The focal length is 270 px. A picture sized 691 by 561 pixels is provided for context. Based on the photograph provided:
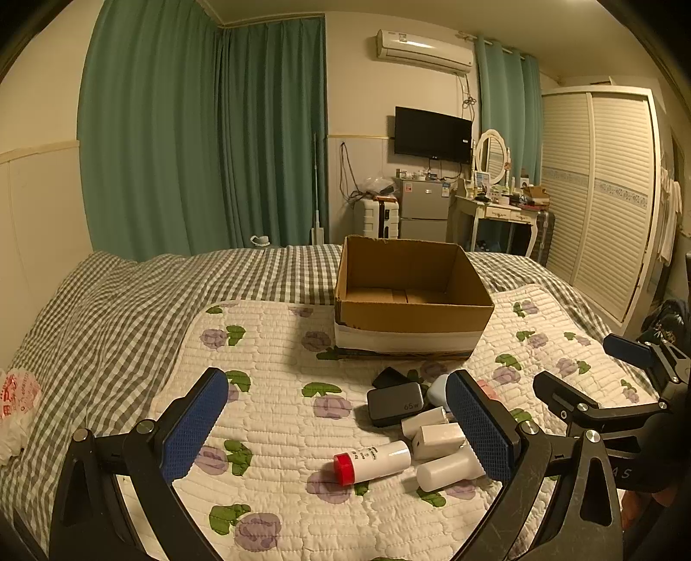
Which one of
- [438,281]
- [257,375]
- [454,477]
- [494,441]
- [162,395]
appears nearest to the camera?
[494,441]

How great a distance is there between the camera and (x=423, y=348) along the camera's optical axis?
0.35 metres

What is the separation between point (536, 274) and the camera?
0.54 m

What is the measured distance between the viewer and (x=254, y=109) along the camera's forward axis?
179.6cm

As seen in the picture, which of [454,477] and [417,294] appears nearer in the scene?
[454,477]

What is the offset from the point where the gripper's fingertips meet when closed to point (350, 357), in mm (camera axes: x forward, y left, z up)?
(254, -22, -57)

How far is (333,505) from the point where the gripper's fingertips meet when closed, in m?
0.18

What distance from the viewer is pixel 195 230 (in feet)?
5.15

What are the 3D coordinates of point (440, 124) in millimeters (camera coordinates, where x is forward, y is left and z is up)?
(1812, -895, 1466)

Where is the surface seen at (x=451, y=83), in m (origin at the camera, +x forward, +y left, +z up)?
(1.677, -1.053, 1.928)

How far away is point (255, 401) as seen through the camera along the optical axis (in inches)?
11.67

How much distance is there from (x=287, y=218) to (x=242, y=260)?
1.74 meters

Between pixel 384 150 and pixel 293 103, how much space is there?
88.6 centimetres

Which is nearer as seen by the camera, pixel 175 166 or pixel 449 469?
pixel 449 469

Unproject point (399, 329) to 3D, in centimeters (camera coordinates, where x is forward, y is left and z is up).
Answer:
(33.4, -8.1, -4.5)

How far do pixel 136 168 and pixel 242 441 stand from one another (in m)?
1.29

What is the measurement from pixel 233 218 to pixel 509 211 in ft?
7.80

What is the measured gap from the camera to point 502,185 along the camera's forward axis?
6.559ft

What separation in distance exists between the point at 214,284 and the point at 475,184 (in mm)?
2270

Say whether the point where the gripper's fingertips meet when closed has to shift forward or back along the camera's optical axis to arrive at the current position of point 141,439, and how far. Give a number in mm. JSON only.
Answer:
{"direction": "back", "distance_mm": 76}

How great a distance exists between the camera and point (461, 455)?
0.710 ft

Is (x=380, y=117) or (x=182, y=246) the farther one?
(x=380, y=117)

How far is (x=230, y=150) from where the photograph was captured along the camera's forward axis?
1.91 meters

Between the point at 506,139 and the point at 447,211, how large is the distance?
110.2 centimetres

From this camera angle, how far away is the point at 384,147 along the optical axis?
197.3 cm

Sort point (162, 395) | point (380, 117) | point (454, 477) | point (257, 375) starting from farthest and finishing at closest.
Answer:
point (380, 117)
point (257, 375)
point (162, 395)
point (454, 477)

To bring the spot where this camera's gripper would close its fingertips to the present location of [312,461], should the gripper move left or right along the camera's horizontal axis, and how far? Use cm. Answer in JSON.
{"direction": "left", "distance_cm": 2.5}
